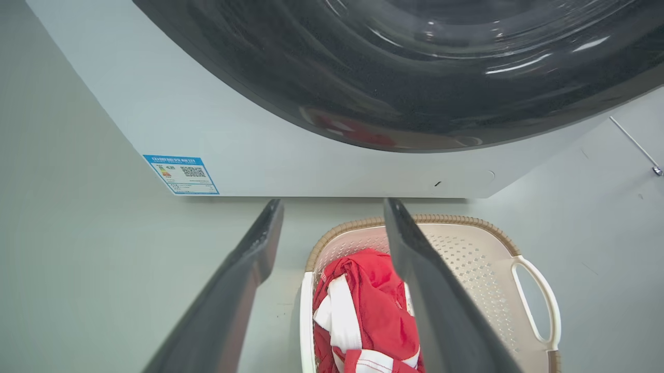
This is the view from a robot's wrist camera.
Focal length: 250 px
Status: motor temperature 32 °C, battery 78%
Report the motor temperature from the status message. 32 °C
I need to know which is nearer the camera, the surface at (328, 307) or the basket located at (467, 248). surface at (328, 307)
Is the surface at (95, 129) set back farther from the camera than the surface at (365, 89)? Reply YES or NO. YES
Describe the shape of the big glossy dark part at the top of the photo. round
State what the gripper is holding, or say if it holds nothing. nothing
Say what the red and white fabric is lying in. a basket
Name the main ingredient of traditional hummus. chickpeas
